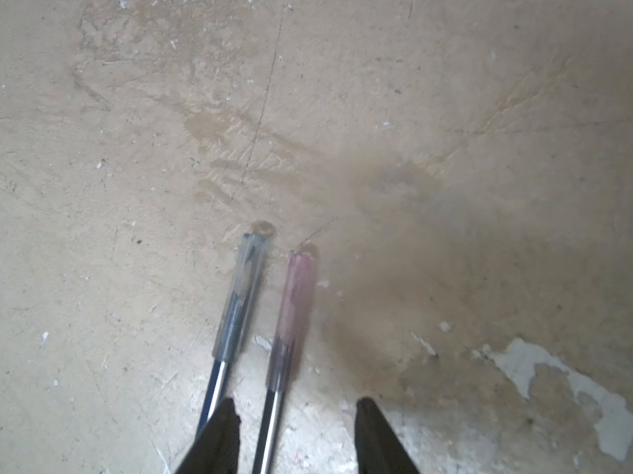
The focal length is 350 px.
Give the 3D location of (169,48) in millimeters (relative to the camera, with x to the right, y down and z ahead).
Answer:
(-67, -80, 152)

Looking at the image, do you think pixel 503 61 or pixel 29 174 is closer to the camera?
pixel 503 61

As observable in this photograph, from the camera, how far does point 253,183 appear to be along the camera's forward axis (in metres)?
0.14

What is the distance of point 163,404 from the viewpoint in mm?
146

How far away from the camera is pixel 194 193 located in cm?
14.8

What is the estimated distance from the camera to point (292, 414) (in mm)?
138

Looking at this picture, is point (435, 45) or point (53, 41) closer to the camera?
point (435, 45)

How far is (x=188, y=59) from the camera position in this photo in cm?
15.0

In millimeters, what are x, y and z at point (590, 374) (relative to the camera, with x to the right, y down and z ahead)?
(91, 43, 126)

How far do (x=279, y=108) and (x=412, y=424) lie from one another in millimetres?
124

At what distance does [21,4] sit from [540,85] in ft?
0.79

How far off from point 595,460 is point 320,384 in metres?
0.09

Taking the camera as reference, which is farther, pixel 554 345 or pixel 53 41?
pixel 53 41

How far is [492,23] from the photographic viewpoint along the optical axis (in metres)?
0.13

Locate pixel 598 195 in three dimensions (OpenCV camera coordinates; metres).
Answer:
(0.097, -0.014, 0.127)

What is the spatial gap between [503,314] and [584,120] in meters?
0.07

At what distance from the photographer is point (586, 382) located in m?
0.13

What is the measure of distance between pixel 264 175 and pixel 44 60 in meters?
0.13

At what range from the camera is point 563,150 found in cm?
12.9

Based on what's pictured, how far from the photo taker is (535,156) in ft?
0.43

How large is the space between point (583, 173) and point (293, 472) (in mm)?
147
